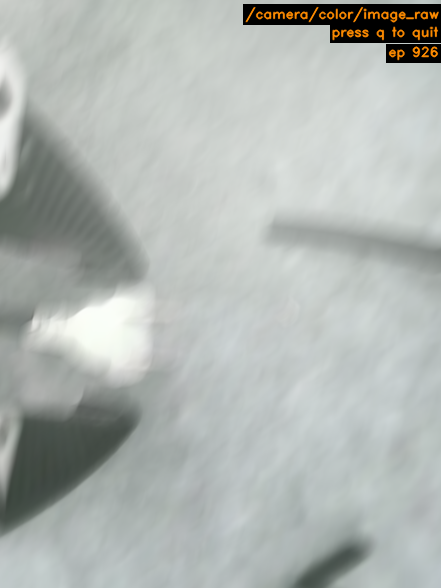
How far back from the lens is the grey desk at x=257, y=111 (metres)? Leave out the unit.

0.117

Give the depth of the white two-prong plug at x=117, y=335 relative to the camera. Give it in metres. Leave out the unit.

0.116

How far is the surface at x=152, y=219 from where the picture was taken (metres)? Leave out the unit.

0.128

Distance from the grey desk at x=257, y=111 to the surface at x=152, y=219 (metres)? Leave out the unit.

0.043

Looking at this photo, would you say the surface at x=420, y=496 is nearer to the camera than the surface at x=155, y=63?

Yep

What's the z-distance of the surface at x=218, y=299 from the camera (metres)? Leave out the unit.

0.117

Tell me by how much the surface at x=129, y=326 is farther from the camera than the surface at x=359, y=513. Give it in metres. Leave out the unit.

0.021

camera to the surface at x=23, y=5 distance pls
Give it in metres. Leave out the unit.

0.161

